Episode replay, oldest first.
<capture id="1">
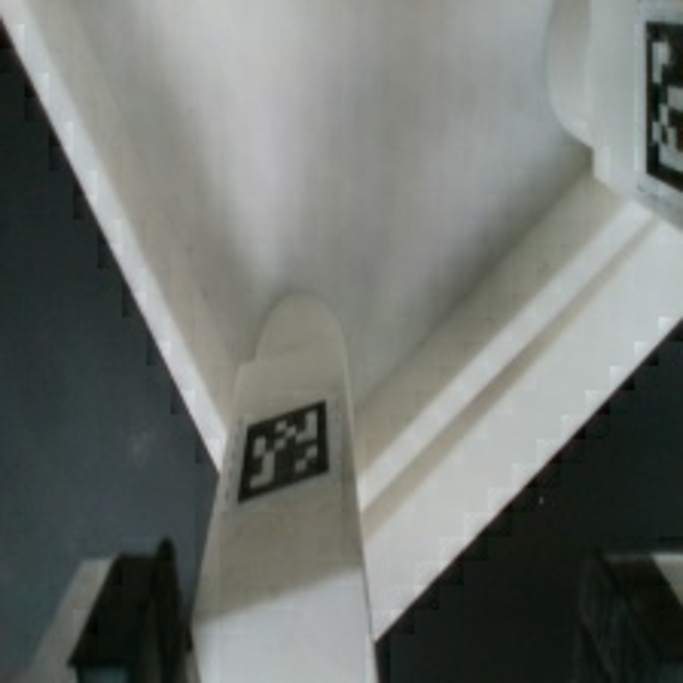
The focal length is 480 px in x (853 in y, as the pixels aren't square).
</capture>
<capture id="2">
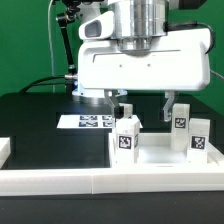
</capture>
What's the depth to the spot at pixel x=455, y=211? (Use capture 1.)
16 centimetres
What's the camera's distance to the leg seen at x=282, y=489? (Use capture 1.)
11 centimetres
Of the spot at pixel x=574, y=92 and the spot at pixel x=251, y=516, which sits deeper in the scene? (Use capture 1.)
the spot at pixel x=574, y=92
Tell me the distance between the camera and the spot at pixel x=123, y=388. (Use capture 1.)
17 centimetres
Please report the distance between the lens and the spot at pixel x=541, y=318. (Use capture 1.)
15 centimetres
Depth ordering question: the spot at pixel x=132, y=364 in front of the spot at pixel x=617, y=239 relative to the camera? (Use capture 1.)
no
